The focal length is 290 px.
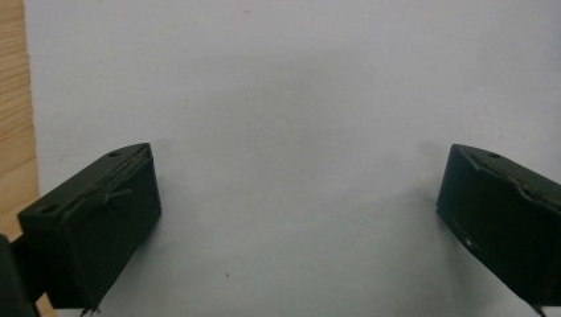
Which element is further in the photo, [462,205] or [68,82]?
[68,82]

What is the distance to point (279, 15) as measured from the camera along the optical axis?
0.132 meters

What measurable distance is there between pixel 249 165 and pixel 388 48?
84mm

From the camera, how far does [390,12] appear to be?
0.440 ft

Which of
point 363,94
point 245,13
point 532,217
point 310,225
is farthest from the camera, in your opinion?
point 245,13

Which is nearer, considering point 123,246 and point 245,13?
point 123,246

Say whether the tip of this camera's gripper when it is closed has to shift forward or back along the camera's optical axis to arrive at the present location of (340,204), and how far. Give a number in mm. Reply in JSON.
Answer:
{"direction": "back", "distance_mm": 21}

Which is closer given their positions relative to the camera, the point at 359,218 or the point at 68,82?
the point at 359,218

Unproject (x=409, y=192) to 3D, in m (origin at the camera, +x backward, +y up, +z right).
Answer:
(-0.092, -0.011, 0.042)

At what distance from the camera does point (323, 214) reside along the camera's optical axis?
8.9cm

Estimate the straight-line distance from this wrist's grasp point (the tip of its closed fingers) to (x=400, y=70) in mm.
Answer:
58

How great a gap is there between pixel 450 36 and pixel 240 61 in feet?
0.315

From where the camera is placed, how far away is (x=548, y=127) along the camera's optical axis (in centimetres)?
10.2

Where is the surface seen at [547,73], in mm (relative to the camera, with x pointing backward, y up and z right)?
(-123, 37, 115)

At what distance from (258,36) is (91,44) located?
0.073 meters

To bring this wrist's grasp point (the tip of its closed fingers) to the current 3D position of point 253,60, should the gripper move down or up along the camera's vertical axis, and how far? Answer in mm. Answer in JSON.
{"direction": "up", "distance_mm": 44}

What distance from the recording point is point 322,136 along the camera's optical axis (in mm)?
99

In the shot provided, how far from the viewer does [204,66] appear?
0.121 meters

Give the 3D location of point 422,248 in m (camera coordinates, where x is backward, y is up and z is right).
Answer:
(-0.086, -0.027, 0.043)

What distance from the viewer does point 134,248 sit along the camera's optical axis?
0.075 metres

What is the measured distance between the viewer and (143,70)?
12.1 centimetres

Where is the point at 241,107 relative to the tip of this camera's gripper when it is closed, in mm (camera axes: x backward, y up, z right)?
(-3, 22, -25)

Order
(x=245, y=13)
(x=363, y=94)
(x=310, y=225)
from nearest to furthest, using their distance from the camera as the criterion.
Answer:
(x=310, y=225)
(x=363, y=94)
(x=245, y=13)

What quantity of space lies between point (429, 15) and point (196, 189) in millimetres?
131

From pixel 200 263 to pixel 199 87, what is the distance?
0.228 ft

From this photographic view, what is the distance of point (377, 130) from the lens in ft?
0.330

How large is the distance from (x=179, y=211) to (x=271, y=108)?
2.01 inches
